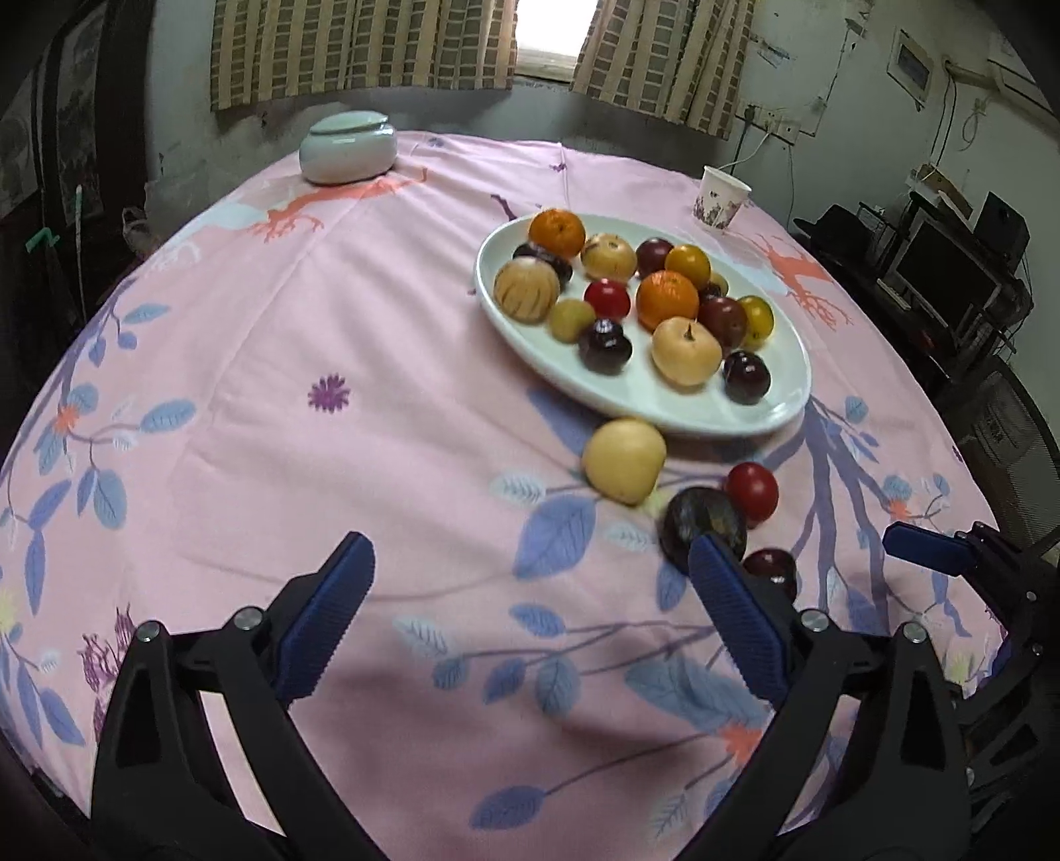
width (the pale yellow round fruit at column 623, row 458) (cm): 3.6
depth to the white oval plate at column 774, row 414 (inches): 8.7
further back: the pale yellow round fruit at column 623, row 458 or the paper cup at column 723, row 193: paper cup
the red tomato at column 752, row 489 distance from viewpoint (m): 0.181
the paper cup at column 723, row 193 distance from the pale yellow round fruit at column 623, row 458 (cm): 46.1
